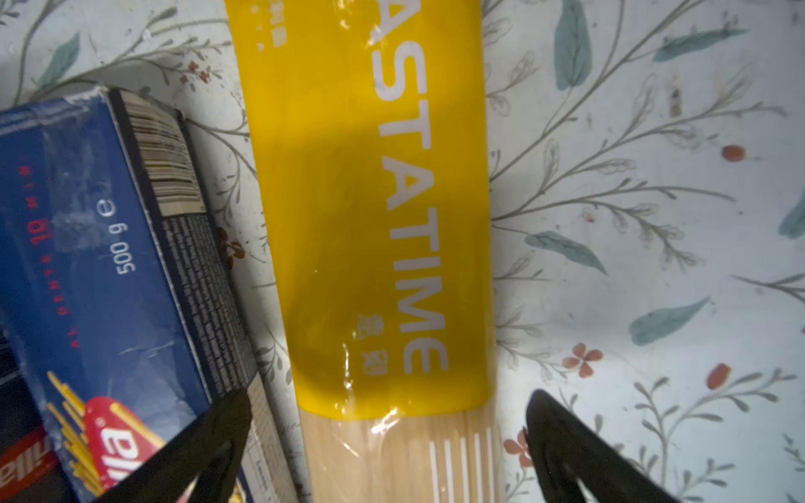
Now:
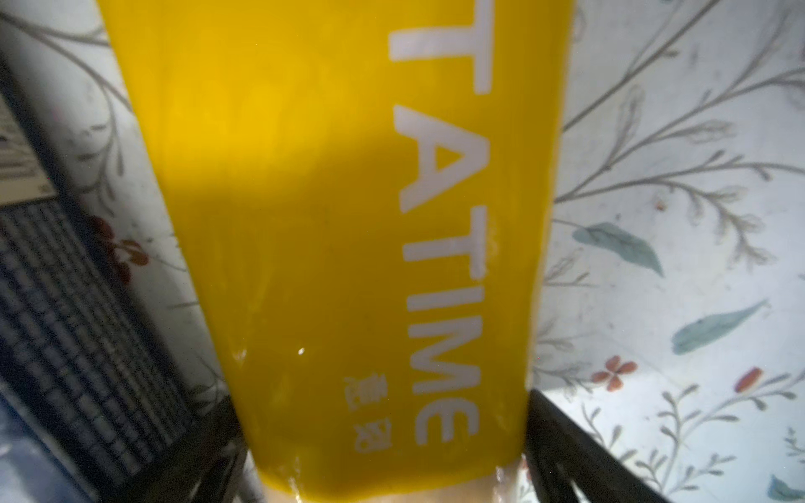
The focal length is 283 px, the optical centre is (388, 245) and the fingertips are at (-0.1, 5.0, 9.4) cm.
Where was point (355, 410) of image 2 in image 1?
[363, 339]
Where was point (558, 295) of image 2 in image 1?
[521, 287]
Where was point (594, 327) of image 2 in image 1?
[556, 316]
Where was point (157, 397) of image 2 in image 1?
[241, 342]
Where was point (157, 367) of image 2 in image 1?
[241, 326]
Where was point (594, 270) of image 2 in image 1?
[547, 267]
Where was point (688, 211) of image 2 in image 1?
[614, 222]
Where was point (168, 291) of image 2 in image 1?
[253, 276]
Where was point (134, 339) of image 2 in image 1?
[232, 302]
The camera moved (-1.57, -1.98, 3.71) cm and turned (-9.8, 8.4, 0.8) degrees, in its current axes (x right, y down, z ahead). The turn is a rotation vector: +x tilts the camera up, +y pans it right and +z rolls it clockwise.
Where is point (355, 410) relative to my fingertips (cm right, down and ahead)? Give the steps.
Match in image 1: (363, 339)
Lens distortion: small
Corrected for the turn = (363, 339) rotated by (9.8, -8.4, -0.8) degrees = (323, 290)
Disparity in y = 290 - 410 = -120 px
Pixels from centre = 290 - 245 = 45 px
Depth = (focal length × move down - pixels from centre × move ahead) / disparity = (283 × (-1.98) - 45 × 3.71) / (-120) = (-560.34 - 166.95) / (-120) = -727.29 / (-120) = 6.1 cm
Right of the camera ≈ -0.7 cm
Down from the camera ≈ 3.3 cm
From the fingertips = (right, down, depth) - fingertips = (-0.7, 3.3, 6.1) - (-0.1, 5.0, 9.4) = (-0.6, -1.7, -3.3) cm
Between the fingers? no
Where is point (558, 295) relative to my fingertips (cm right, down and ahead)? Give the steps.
Match in image 1: (521, 287)
Lens distortion: small
Corrected for the turn = (521, 287) rotated by (9.8, -8.4, -0.8) degrees = (472, 236)
Disparity in x = 472 - 558 = -86 px
Pixels from centre = 472 - 388 = 84 px
Depth = (focal length × move right - pixels from centre × move ahead) / disparity = (283 × (-1.57) - 84 × 3.71) / (-86) = (-444.31 - 311.64) / (-86) = -755.95 / (-86) = 8.8 cm
Right of the camera = (x - centre x) × depth / focal length = (558 - 388) × 8.8 / 283 = 5.3 cm
Down from the camera = (y - centre y) × depth / focal length = (295 - 245) × 8.8 / 283 = 1.6 cm
From the fingertips = (right, down, depth) - fingertips = (5.3, 1.6, 8.8) - (-0.1, 5.0, 9.4) = (5.4, -3.4, -0.6) cm
Between the fingers? no
